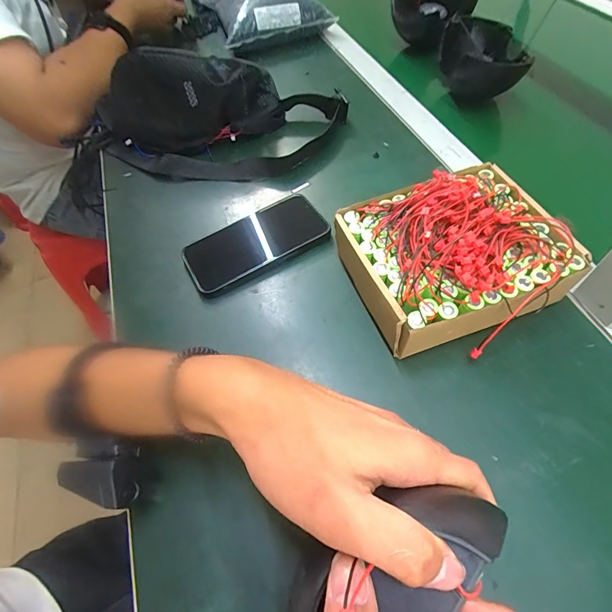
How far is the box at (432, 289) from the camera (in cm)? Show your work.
Edge pixels: (362, 302), (561, 221)
Physical size ≈ 18.3 cm
Apparent size = √((561 − 362)² + (302 − 221)²) = 215 px
Focal length ≈ 370 px
Distance from the camera = focal length × physical size ÷ apparent size = 370 × 18.3 ÷ 215 = 31.5 cm
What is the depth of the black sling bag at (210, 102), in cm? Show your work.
Edge pixels: (100, 102), (330, 138)
Physical size ≈ 29.1 cm
Apparent size = √((330 − 100)² + (138 − 102)²) = 233 px
Distance from the camera = focal length × physical size ÷ apparent size = 370 × 29.1 ÷ 233 = 46.2 cm
